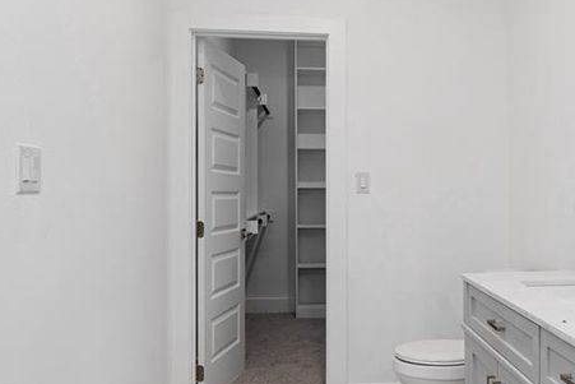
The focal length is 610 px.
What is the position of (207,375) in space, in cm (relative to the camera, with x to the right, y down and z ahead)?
(-41, 98, 341)

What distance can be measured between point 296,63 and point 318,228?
148 cm

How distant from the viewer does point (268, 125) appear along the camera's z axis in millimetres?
5663

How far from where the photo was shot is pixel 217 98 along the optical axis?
3.53 metres

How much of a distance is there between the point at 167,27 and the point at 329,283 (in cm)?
157

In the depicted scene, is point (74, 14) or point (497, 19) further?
point (497, 19)

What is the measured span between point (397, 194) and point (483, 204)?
1.62 ft

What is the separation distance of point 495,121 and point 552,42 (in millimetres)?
706

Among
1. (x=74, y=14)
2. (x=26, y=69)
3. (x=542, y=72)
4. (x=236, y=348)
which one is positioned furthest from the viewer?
(x=236, y=348)

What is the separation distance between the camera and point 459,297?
3247 millimetres

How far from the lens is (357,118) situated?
323 centimetres

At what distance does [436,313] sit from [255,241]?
2549mm

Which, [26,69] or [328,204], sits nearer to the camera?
[26,69]

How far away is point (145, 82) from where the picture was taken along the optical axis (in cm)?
283

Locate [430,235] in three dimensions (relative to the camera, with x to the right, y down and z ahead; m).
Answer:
(0.79, 0.24, 3.25)

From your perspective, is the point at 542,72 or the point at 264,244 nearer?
the point at 542,72

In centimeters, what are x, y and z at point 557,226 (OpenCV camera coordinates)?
(120, 16, 255)

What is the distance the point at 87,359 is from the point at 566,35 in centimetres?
221

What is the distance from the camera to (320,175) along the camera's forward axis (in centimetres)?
553

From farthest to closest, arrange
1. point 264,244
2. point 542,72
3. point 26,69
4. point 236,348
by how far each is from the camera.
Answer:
1. point 264,244
2. point 236,348
3. point 542,72
4. point 26,69

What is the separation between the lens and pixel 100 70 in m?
2.26

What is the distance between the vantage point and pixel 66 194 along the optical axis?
1.97 metres

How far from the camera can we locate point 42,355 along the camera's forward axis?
1808 millimetres
